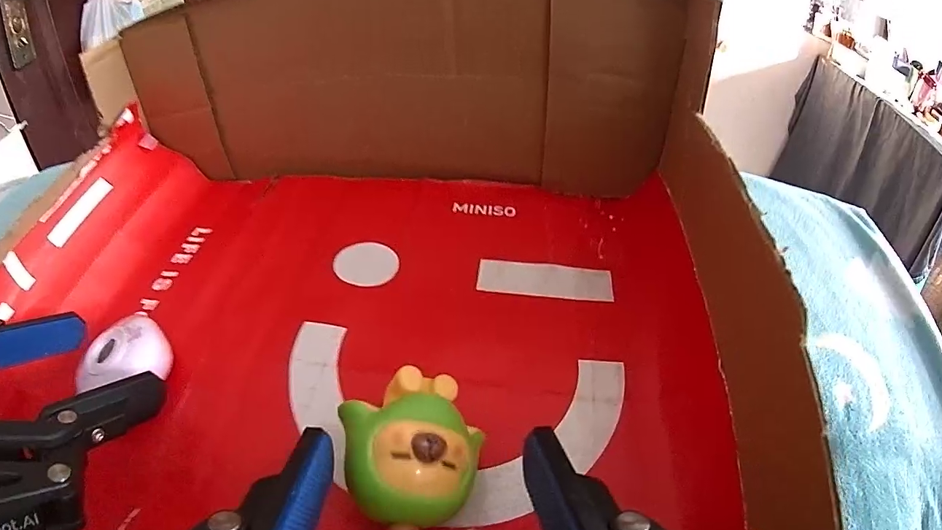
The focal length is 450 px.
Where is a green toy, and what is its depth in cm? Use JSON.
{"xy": [410, 450], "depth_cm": 12.4}
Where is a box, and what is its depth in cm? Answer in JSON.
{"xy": [564, 75], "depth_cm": 19.6}
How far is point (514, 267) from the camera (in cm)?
21.7
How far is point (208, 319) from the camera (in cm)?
20.3
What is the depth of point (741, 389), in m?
0.118
